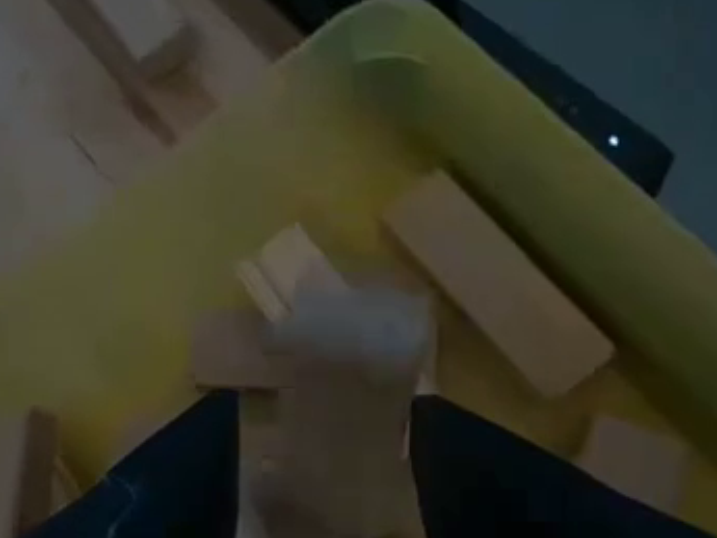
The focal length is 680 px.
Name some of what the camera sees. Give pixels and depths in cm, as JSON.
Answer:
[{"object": "yellow tray", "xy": [283, 152], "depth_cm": 20.0}]

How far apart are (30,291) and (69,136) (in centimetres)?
10.5

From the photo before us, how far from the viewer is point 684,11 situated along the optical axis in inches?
49.26

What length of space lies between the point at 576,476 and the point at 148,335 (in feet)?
0.527

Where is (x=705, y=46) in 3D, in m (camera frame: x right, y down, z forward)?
(0.570, -0.368, 1.223)

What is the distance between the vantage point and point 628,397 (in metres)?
0.197

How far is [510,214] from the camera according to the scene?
8.09 inches

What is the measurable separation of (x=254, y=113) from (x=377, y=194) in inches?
2.18

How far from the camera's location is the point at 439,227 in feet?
0.681

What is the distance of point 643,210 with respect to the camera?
158mm

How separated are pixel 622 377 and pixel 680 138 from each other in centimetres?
109.0

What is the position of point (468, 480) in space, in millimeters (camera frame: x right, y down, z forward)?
(13, 26, 83)

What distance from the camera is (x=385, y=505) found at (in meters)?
0.158

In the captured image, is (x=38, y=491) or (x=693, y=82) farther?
(x=693, y=82)

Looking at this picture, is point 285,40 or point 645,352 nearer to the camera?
point 645,352

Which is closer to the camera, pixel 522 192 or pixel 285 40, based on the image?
pixel 522 192

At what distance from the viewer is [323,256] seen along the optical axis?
7.72 inches

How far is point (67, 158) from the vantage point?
0.819ft
